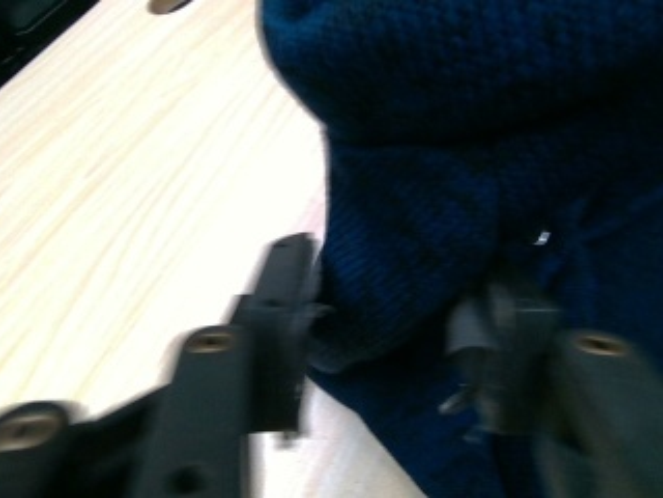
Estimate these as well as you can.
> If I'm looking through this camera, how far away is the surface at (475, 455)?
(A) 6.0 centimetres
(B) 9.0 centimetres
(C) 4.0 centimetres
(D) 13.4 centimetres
(D)
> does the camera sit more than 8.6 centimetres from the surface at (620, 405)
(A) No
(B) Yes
(A)
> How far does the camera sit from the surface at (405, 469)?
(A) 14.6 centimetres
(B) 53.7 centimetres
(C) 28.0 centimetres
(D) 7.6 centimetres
(A)
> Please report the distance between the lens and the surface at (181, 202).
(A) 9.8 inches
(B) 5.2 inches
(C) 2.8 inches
(A)
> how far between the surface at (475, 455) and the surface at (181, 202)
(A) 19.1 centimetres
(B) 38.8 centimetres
(A)
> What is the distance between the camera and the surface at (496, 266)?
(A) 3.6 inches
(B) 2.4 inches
(A)
